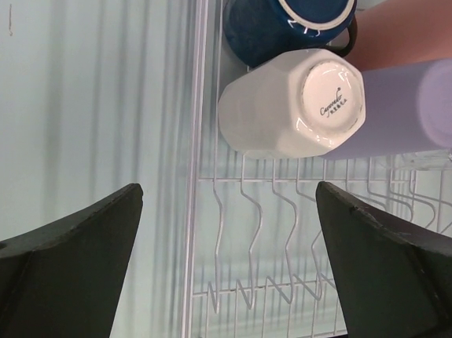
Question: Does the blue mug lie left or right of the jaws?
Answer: Hmm, right.

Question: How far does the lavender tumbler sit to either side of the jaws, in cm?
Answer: 12.4 centimetres right to line up with the lavender tumbler.

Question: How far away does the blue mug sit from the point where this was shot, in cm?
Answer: 21.4 centimetres, roughly.

